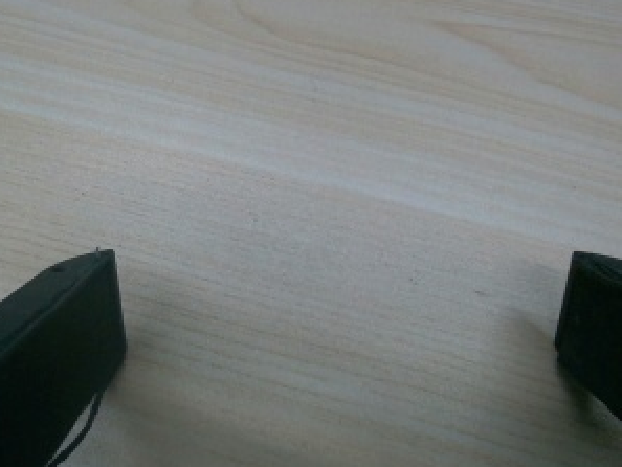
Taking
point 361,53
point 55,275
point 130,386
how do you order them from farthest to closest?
point 361,53
point 130,386
point 55,275

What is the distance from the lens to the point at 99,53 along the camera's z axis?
139 millimetres

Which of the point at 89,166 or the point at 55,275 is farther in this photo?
the point at 89,166

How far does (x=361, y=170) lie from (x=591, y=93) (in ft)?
0.251

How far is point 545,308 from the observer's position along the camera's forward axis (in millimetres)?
105

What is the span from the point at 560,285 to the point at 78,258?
0.339 feet

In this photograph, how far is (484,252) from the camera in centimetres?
11.2

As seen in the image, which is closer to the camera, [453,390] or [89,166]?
[453,390]

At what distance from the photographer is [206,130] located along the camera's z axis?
0.416ft

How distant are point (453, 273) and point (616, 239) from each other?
4.3 cm

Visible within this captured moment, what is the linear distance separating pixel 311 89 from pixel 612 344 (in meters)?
0.099

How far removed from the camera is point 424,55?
0.468 ft

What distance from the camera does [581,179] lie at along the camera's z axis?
123 millimetres

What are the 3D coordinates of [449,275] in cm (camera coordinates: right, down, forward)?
(3.3, 1.0, 10.8)

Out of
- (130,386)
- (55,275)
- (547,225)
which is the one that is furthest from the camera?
(547,225)

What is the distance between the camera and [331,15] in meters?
0.150

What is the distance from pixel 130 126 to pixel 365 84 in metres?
0.069

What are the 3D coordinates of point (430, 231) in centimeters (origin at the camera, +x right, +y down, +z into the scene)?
(2.9, -0.1, 11.4)

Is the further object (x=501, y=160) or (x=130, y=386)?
(x=501, y=160)

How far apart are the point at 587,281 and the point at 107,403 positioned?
0.094m

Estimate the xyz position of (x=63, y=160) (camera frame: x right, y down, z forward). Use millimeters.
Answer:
(-67, -20, 120)

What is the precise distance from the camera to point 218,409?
93 millimetres

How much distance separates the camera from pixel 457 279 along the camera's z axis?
108mm
